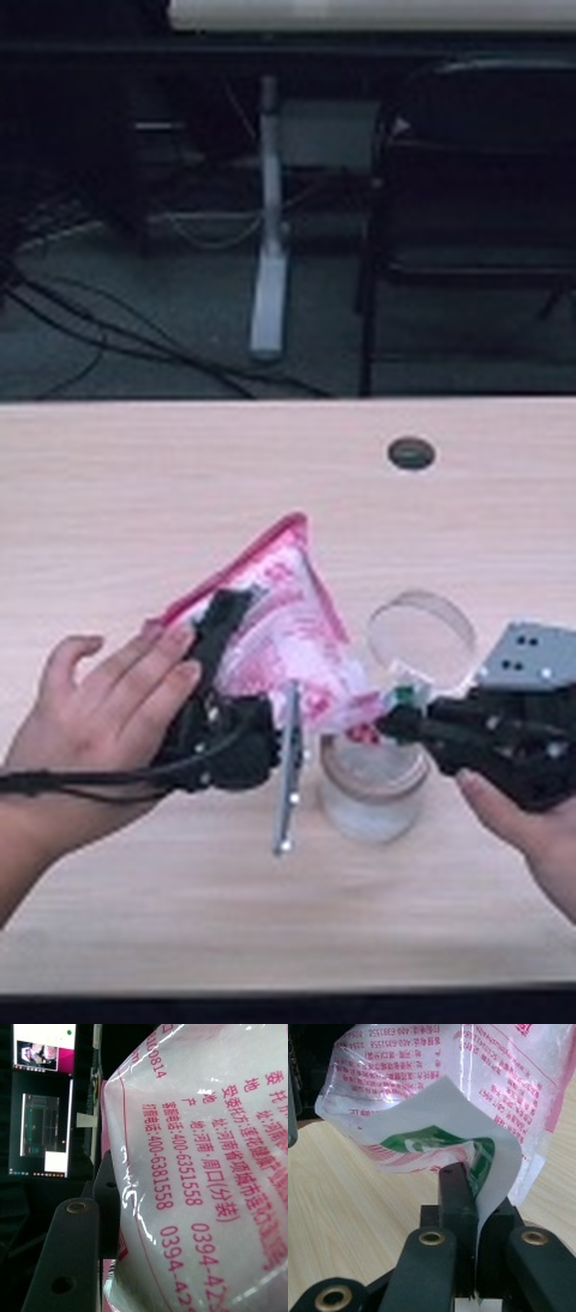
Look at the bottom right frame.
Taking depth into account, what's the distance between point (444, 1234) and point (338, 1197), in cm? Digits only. 29.8
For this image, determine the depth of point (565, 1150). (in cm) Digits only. 34.3
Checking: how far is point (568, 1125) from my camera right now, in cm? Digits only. 37.1
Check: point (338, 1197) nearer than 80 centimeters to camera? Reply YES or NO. YES
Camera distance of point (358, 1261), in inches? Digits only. 11.2
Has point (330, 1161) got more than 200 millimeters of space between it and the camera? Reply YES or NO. YES
